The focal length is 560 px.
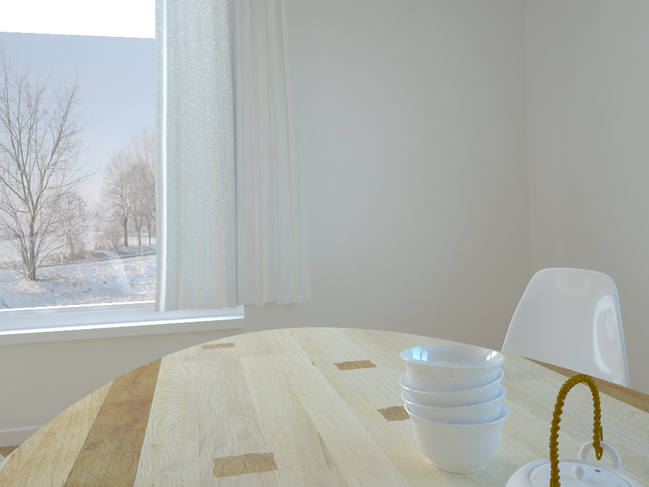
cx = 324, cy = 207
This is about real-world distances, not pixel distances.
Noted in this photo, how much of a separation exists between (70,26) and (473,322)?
271cm

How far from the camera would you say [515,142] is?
332cm

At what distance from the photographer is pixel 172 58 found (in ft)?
9.29

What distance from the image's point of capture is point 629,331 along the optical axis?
259 centimetres

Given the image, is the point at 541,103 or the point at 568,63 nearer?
the point at 568,63

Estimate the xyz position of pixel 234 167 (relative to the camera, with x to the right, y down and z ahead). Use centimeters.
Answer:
(-46, -21, 291)

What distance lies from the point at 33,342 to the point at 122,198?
31.7 inches

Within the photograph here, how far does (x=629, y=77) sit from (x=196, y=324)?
2375 millimetres

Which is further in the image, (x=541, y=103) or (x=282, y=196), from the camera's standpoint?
(x=541, y=103)

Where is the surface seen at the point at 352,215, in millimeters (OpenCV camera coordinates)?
(156, 43, 3094)

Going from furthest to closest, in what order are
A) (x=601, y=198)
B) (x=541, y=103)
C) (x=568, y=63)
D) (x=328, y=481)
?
1. (x=541, y=103)
2. (x=568, y=63)
3. (x=601, y=198)
4. (x=328, y=481)

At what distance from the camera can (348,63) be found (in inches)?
122

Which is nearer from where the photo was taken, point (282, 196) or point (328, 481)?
point (328, 481)

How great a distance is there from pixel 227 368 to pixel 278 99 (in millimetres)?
1863

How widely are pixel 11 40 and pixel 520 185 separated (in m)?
2.86

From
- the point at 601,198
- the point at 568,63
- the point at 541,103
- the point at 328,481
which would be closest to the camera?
the point at 328,481

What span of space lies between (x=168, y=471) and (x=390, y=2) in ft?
9.37

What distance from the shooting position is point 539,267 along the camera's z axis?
326cm

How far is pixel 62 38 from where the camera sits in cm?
285

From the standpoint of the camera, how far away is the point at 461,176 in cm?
324

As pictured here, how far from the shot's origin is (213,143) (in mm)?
2829

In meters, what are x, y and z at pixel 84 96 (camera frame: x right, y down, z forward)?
(-1.23, -0.57, 2.87)

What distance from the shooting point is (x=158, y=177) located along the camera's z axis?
284cm
